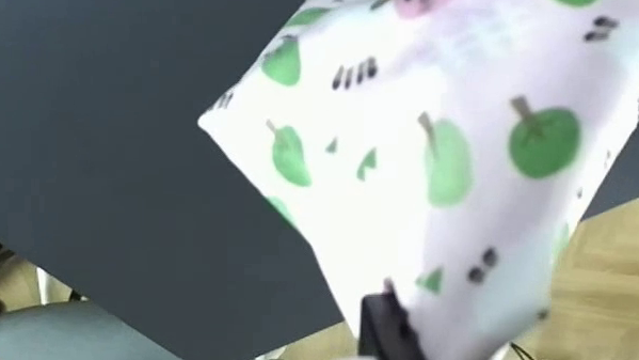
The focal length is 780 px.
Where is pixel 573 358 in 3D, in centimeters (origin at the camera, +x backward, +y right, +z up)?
(-216.2, 69.4, -49.1)

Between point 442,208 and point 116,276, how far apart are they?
2.110 feet

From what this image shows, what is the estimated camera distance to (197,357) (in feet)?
2.756

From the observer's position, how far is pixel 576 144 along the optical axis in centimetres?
15.9

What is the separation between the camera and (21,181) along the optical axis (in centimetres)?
67.4

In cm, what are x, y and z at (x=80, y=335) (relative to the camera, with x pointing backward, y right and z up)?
(-144.1, -45.5, -29.5)

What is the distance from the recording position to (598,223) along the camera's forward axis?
1796 mm

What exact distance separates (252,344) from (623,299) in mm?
1423

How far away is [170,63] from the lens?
1.864ft

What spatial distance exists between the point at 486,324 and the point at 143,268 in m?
0.628

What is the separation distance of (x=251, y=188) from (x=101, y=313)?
90.5 centimetres

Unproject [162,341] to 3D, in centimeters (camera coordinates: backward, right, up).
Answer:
(-82.7, -17.0, -17.5)

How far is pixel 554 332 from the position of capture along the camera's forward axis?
2087 mm

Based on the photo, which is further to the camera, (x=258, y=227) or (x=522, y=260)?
(x=258, y=227)

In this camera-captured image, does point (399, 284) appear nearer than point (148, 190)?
Yes

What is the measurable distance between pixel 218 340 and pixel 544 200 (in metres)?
0.697

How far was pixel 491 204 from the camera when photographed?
0.509 feet

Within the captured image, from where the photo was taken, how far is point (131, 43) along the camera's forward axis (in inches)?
21.98

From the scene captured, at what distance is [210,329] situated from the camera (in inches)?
31.51

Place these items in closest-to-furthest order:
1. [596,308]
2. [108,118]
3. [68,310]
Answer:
[108,118] < [68,310] < [596,308]

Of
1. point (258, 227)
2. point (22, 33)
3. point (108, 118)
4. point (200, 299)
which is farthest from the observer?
point (200, 299)

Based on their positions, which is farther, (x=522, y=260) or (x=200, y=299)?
(x=200, y=299)

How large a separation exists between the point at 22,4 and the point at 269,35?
174mm
